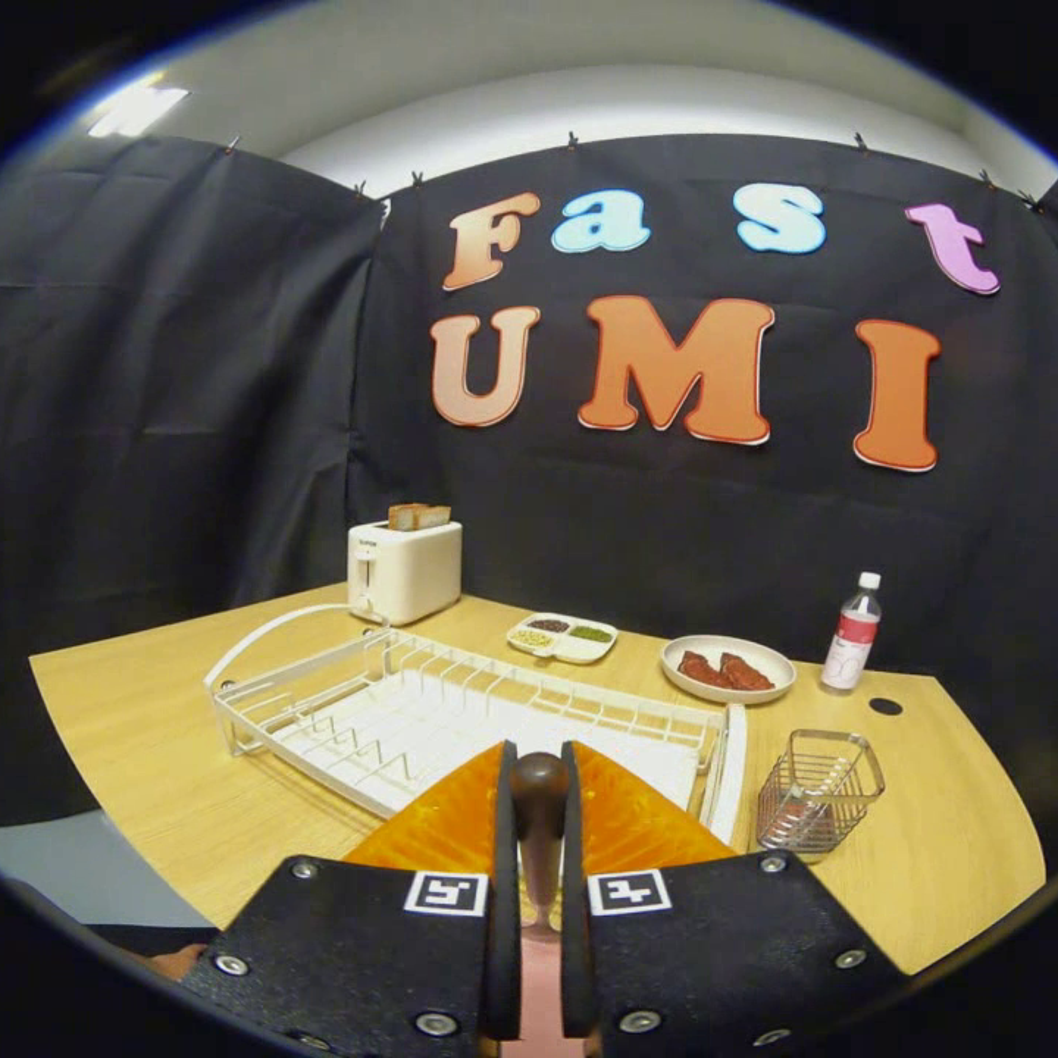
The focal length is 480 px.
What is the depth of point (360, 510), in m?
1.113
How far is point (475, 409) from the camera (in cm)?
94.2
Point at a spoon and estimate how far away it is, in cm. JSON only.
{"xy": [540, 805], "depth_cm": 10.6}
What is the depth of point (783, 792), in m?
0.259
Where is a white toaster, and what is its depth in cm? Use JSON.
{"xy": [404, 570], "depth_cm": 65.8}
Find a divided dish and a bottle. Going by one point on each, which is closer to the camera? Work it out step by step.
Divided dish: pixel (562, 638), depth ~ 68.7 cm
Bottle: pixel (854, 632), depth ~ 52.8 cm
Compare the depths: 52.8 < 68.7
Closer: bottle
